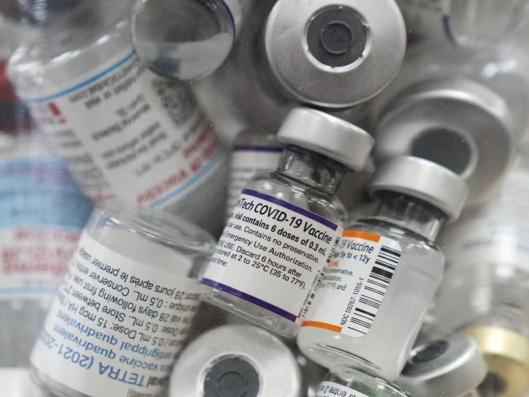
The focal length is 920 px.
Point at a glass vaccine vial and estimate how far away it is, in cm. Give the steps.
Position in the image: (286, 224)
Opposite edges: (245, 318), (334, 117)
Size in the image = √((334 − 245)² + (318 − 117)²) = 220 px
True size ≈ 3.0 cm
Depth = focal length × true size ÷ size in the image = 920 × 3.0 ÷ 220 = 12.5 cm
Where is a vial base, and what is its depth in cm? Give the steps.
Position in the image: (349, 352)
Opposite edges: (297, 340), (403, 365)
Size in the image = √((403 − 297)² + (365 − 340)²) = 109 px
True size ≈ 1.5 cm
Depth = focal length × true size ÷ size in the image = 920 × 1.5 ÷ 109 = 12.7 cm
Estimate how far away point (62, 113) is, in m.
0.14
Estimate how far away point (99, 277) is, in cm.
12.8
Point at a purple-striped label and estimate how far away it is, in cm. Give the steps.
Position in the image: (272, 254)
Opposite edges: (205, 284), (337, 224)
Size in the image = √((337 − 205)² + (284 − 224)²) = 145 px
True size ≈ 2.0 cm
Depth = focal length × true size ÷ size in the image = 920 × 2.0 ÷ 145 = 12.7 cm
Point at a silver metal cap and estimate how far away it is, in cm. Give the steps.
Position in the image: (452, 131)
Opposite edges: (387, 108), (513, 153)
Size in the image = √((513 − 387)² + (153 − 108)²) = 134 px
True size ≈ 2.0 cm
Depth = focal length × true size ÷ size in the image = 920 × 2.0 ÷ 134 = 13.7 cm
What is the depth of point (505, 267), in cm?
14.1
